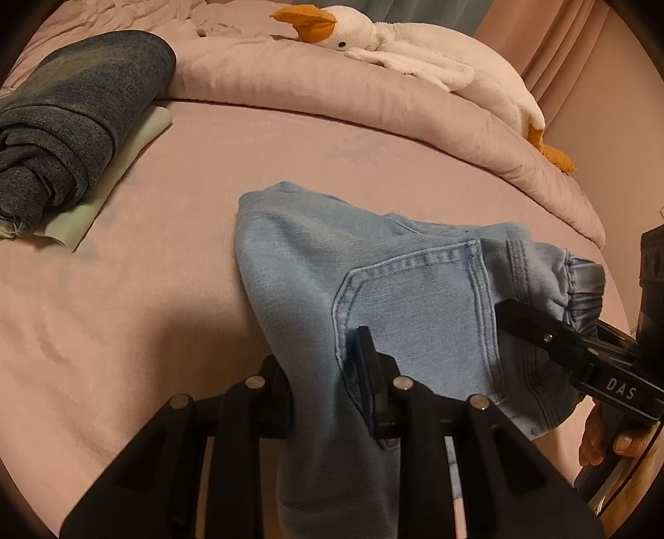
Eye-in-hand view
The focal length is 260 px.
<question>Depth estimate for the pink bed located at (165, 257), please.</question>
<answer>13.1 cm</answer>
<question>So how far away from us is the light-blue pants located at (398, 290) in this picture?</question>
<answer>12.5 cm</answer>
<question>If I'm looking through this camera, how far away is pixel (292, 447)?</question>
<answer>8.0 cm</answer>
<question>What's the range from the camera to pixel (473, 106)?</question>
<answer>33.0 cm</answer>
